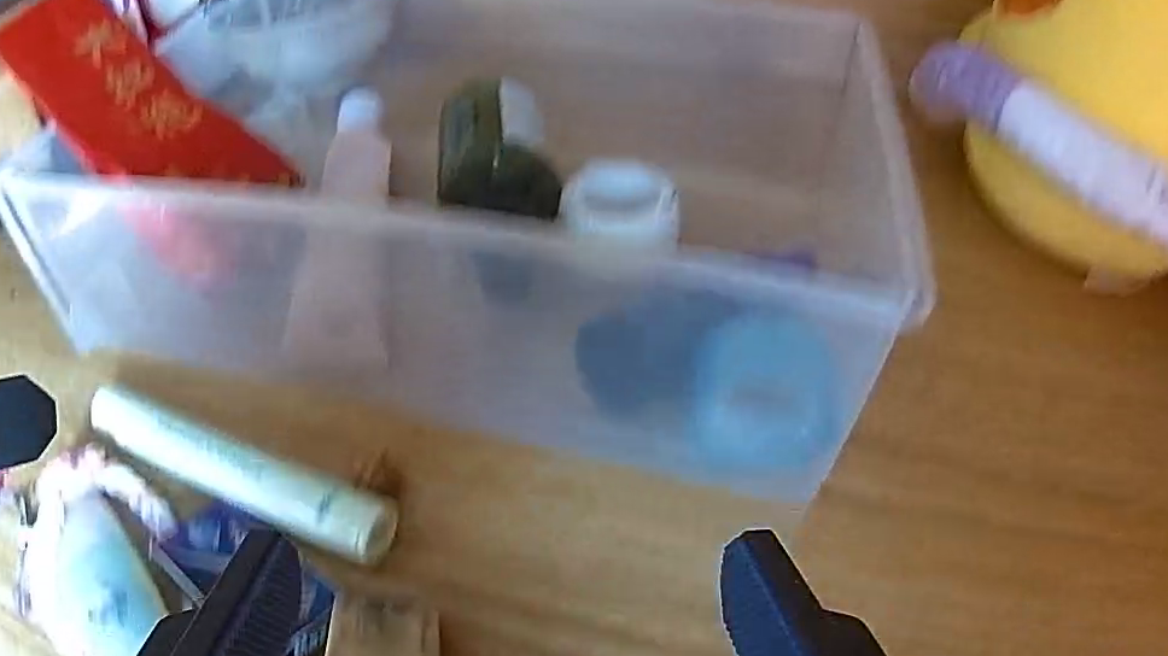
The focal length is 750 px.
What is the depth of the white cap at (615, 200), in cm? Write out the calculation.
Actual size ≈ 3.6 cm
Opposite edges: (565, 195), (679, 207)
Size in the image = √((679 - 565)² + (207 - 195)²) = 115 px
Distance from the camera = focal length × actual size / size in the image = 750 × 3.6 / 115 = 23.5 cm
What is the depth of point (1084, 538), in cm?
15.8
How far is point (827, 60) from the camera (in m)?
0.236
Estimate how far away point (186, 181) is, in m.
0.229
